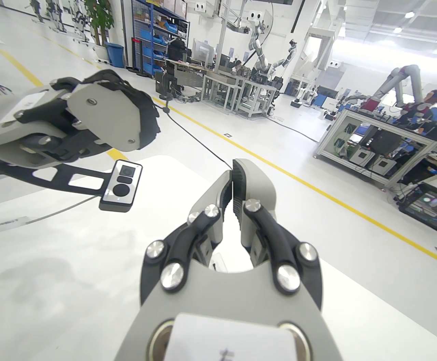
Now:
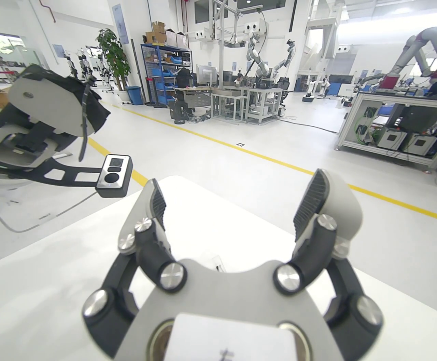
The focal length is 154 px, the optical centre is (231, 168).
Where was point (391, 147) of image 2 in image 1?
[360, 163]
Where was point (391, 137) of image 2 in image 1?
[362, 155]
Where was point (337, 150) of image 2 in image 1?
[315, 158]
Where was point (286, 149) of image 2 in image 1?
[271, 149]
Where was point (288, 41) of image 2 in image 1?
[290, 41]
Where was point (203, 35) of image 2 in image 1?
[204, 9]
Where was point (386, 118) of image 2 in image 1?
[360, 137]
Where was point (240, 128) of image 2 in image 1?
[229, 119]
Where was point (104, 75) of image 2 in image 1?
[79, 21]
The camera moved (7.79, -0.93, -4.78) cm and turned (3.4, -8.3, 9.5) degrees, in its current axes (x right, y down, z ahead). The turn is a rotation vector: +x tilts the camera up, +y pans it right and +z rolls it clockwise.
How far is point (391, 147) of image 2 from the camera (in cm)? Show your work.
Match in image 1: (360, 163)
Lens distortion: small
Corrected for the turn = (360, 163) rotated by (-3.4, 8.3, -9.5) degrees = (400, 146)
Shift in x = 400 - 391 = 9 px, too small to triangulate
Estimated depth ≈ 229.1 cm
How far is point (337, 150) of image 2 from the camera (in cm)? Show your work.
Match in image 1: (315, 158)
Lens distortion: small
Corrected for the turn = (315, 158) rotated by (-3.4, 8.3, -9.5) degrees = (344, 150)
Shift in x = 344 - 337 = 7 px, too small to triangulate
Estimated depth ≈ 268.4 cm
